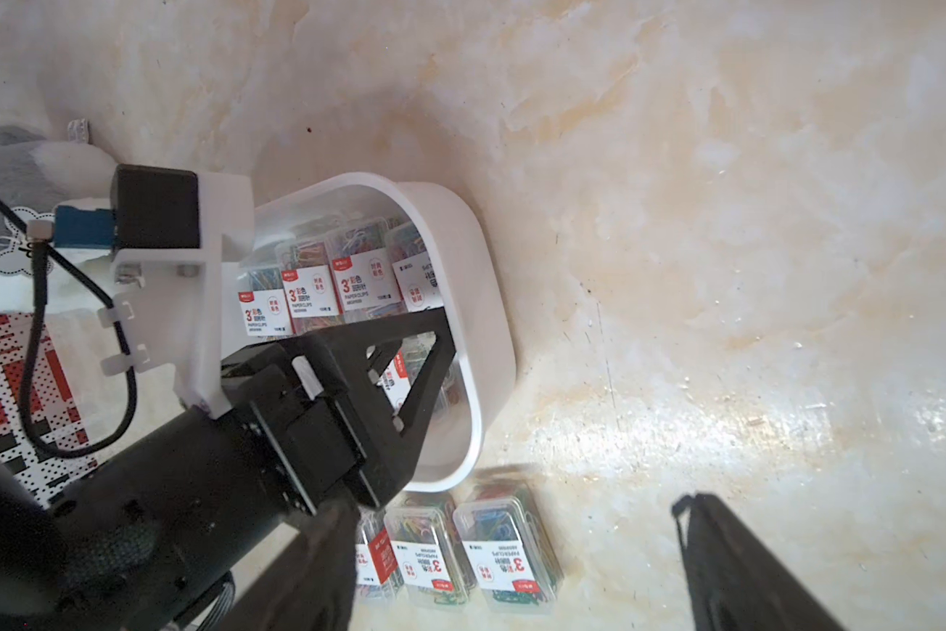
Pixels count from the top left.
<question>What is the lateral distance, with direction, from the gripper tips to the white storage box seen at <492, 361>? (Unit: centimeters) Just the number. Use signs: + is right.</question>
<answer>-1.3</answer>
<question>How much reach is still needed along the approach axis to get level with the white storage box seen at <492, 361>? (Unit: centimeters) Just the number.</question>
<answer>15.3</answer>
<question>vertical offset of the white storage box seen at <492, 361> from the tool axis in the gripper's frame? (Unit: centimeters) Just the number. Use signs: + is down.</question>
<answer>7.6</answer>
